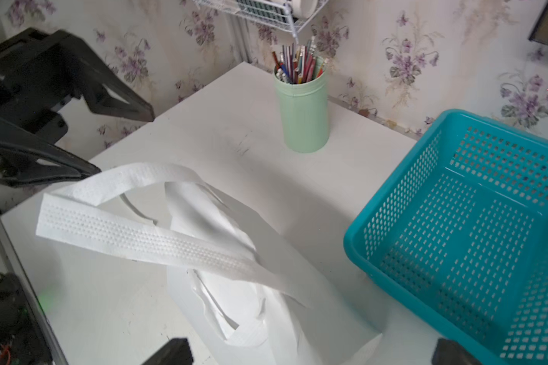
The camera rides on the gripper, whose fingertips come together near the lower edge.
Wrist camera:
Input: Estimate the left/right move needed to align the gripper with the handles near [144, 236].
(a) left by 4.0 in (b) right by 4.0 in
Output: a
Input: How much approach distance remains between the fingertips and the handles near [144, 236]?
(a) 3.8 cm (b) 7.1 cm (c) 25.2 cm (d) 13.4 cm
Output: b
